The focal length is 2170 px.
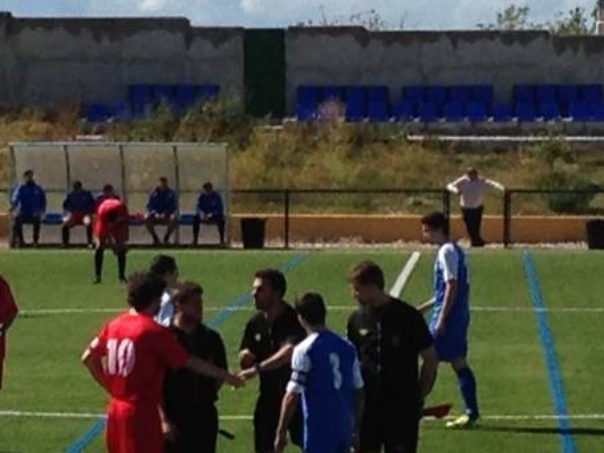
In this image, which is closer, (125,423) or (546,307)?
(125,423)

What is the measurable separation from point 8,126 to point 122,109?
354 cm

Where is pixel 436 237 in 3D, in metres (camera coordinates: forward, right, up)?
(16.17, 1.00, -0.08)

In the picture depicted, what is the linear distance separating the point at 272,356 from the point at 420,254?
29078 millimetres

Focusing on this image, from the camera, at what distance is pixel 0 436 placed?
17647 millimetres

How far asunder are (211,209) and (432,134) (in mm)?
20471

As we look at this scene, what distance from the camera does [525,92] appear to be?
6749 centimetres

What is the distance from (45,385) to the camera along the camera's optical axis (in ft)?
69.3

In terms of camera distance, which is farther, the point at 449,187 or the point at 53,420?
the point at 449,187

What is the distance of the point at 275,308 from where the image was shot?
42.6 feet

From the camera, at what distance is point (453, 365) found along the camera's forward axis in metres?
18.0

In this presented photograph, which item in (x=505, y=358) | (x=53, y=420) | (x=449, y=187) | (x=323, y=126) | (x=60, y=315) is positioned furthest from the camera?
(x=323, y=126)

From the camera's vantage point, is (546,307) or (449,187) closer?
(546,307)

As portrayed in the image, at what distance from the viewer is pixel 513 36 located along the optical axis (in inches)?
2668

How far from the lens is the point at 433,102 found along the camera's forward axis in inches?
2643

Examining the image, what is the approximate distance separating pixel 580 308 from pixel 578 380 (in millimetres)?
8531

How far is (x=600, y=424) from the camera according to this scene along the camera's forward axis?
18497mm

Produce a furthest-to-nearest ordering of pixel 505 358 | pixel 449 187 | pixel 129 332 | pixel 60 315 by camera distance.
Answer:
pixel 449 187, pixel 60 315, pixel 505 358, pixel 129 332

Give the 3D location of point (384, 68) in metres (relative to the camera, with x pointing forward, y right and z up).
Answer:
(68.17, 2.59, 4.97)

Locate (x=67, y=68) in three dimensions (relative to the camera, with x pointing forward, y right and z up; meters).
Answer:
(68.47, -7.43, 5.00)

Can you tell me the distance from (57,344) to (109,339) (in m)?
13.1

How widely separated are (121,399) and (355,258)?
28623 mm

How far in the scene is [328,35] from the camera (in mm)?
68198
